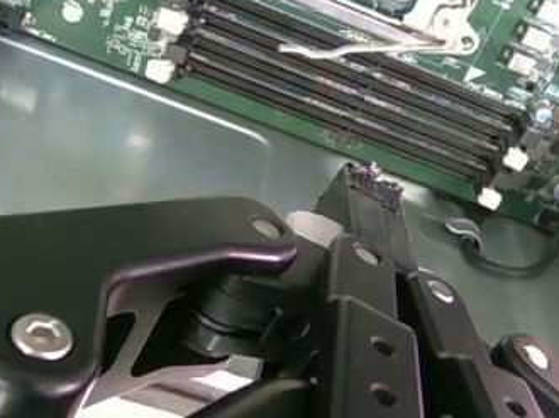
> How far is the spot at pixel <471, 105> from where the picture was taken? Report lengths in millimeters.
269 millimeters
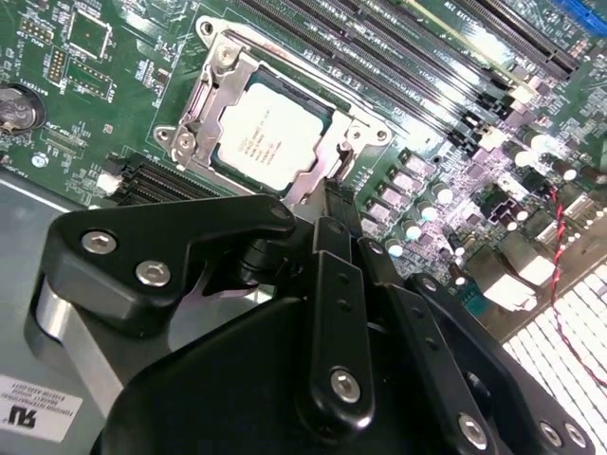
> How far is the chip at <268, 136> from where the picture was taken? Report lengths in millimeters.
180 millimeters
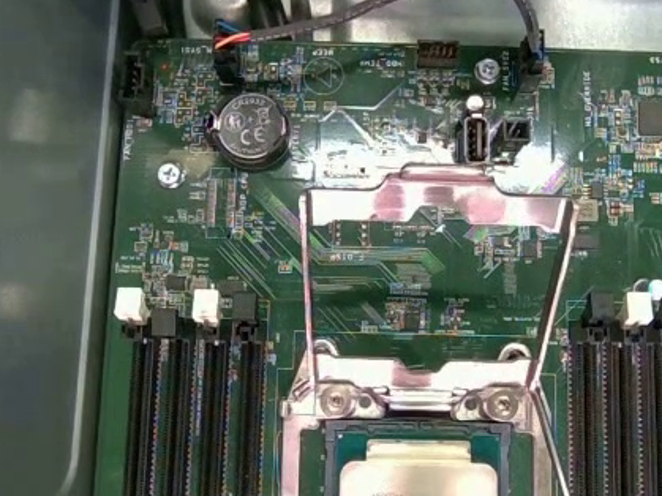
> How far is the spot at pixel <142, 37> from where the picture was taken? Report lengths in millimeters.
203 millimeters
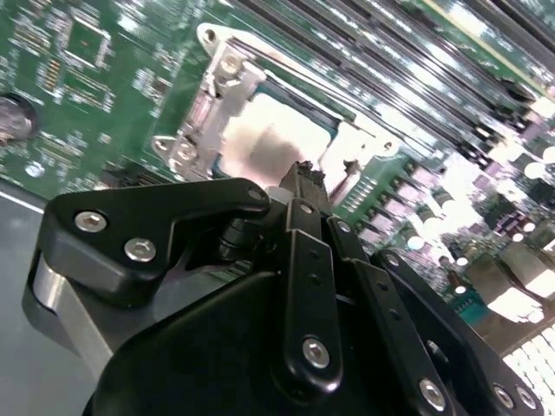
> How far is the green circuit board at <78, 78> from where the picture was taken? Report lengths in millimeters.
153 millimeters
